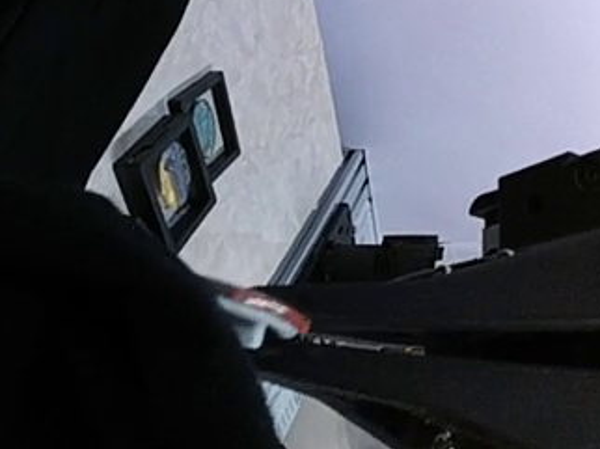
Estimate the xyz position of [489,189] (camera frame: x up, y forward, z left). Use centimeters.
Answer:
(4.1, 82.0, -24.4)

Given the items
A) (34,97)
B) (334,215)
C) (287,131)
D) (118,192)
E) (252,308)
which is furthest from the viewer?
(334,215)

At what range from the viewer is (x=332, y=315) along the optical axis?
11.0cm

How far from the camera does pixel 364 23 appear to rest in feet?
2.484

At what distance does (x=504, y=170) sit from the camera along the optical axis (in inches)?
31.49

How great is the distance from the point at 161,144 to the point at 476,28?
471mm

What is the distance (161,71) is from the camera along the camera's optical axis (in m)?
0.413

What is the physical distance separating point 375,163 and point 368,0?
216mm

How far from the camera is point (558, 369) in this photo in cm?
11.8

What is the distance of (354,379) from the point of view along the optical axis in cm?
11.1

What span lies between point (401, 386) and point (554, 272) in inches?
1.54

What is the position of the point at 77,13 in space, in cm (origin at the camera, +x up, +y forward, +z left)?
(10.8, 31.0, 11.4)

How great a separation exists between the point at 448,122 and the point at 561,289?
69.6 centimetres

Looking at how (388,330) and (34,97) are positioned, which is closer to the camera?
(388,330)

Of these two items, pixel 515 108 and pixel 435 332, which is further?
pixel 515 108

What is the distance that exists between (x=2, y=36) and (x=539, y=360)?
0.855 feet

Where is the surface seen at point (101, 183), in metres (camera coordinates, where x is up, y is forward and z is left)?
(0.022, 0.355, 0.111)

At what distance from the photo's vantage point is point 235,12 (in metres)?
0.514

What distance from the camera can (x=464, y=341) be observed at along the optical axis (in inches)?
4.64

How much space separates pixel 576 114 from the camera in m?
0.729

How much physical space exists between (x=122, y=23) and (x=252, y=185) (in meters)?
0.225

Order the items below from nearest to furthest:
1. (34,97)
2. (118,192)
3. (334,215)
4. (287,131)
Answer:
(34,97) → (118,192) → (287,131) → (334,215)

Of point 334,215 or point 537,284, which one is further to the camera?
point 334,215
